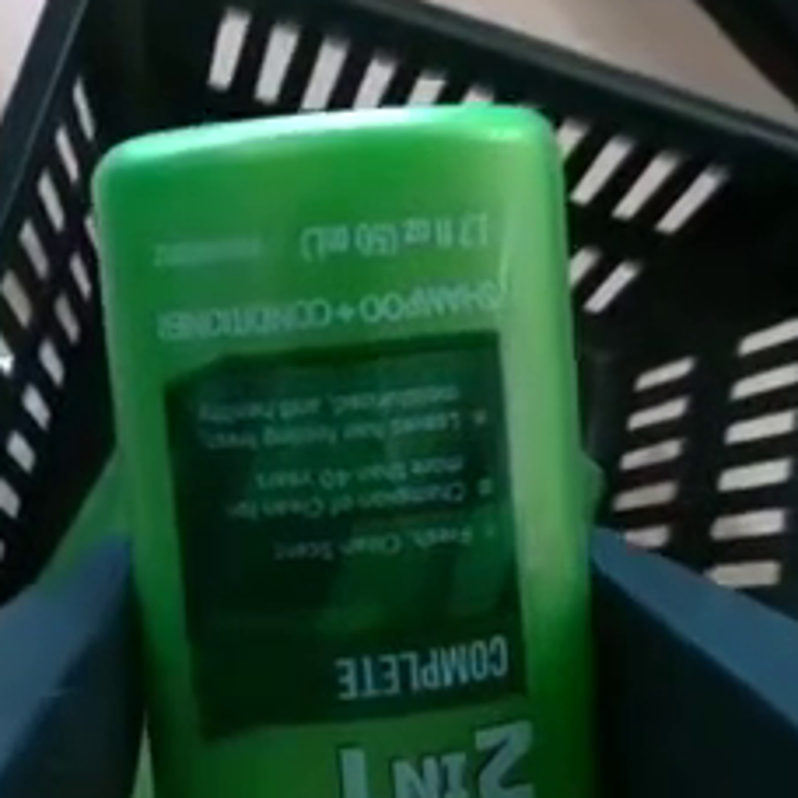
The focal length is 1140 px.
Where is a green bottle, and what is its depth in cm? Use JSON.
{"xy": [341, 516], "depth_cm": 8.3}
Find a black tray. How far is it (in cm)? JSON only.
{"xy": [705, 327], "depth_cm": 16.8}
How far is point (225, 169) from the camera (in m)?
0.084
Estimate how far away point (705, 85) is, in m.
0.212
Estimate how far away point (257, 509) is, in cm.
8.4
